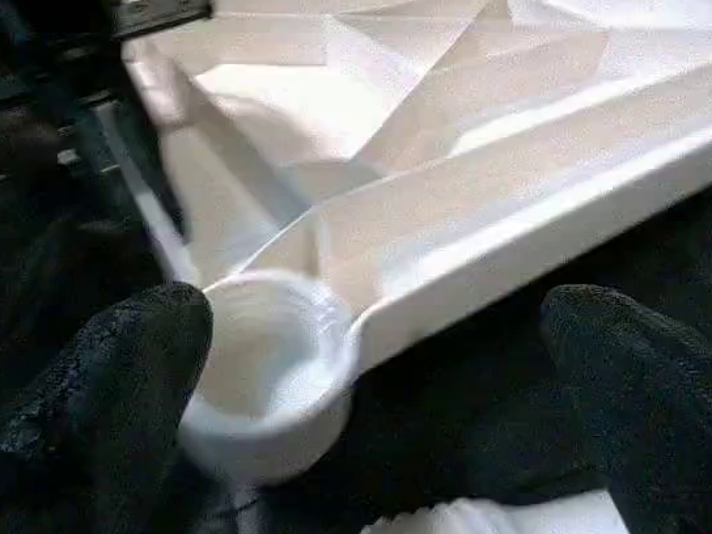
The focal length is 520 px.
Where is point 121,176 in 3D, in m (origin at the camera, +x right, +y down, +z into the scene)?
(-0.112, -0.043, 0.243)

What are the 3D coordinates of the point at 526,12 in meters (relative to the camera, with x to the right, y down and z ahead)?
(0.153, -0.229, 0.466)

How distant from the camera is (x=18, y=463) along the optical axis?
5.3 centimetres

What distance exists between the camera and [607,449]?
0.083 m

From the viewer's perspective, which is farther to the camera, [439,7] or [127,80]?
[439,7]

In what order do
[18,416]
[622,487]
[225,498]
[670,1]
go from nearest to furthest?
[18,416] < [622,487] < [225,498] < [670,1]

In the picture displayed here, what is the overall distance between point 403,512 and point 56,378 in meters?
0.151

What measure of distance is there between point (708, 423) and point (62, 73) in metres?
0.267

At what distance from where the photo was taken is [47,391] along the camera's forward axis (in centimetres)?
6.2

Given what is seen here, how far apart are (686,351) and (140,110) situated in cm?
24.7

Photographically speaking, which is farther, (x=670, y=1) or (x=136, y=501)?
(x=670, y=1)

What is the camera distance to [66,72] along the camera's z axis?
23.3cm

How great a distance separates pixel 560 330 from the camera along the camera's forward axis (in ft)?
0.310

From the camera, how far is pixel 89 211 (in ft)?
0.938

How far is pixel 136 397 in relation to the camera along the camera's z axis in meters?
0.072

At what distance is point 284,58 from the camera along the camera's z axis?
412 millimetres

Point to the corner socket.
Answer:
(265, 364)

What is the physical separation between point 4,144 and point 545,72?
1.249 feet
